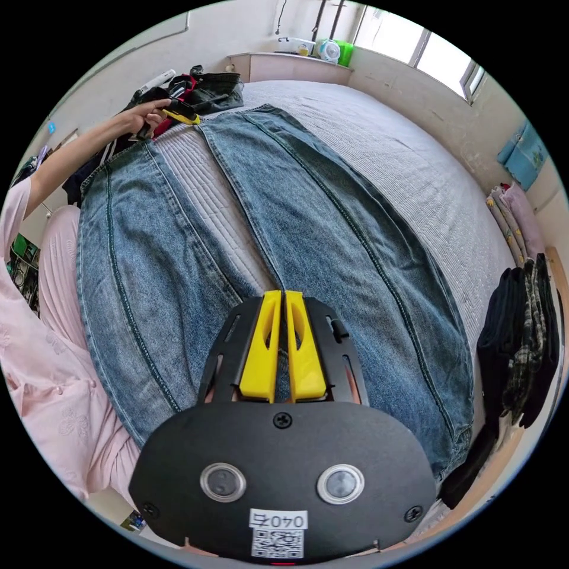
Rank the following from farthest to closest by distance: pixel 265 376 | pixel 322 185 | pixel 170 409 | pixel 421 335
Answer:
1. pixel 322 185
2. pixel 421 335
3. pixel 170 409
4. pixel 265 376

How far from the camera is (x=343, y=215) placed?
0.24 metres

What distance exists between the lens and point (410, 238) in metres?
0.23

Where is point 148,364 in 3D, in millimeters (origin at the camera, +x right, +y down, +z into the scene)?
(-171, 92, 152)

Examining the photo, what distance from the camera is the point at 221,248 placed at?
0.620 feet

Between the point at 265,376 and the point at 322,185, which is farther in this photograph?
the point at 322,185

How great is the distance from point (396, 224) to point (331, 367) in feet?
0.94

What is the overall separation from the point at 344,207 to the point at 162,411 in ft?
1.28

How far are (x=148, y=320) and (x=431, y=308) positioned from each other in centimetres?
40.8

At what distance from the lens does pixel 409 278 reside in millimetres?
218

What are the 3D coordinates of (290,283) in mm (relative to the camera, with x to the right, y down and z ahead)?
(5, -8, 187)

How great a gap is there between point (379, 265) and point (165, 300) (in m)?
0.29

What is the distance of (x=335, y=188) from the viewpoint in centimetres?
25.2

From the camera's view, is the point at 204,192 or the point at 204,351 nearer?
the point at 204,351

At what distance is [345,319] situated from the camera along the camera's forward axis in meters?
0.18

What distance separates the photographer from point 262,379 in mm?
63

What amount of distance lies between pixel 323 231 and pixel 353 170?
17.7 centimetres

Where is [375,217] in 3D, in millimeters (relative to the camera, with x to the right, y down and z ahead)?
(151, -123, 244)

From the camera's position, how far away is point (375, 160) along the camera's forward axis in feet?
1.11

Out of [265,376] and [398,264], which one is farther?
[398,264]

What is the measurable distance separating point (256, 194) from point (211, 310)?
181mm

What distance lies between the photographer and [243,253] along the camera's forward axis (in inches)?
7.51

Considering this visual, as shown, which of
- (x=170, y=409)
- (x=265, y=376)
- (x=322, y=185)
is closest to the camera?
(x=265, y=376)
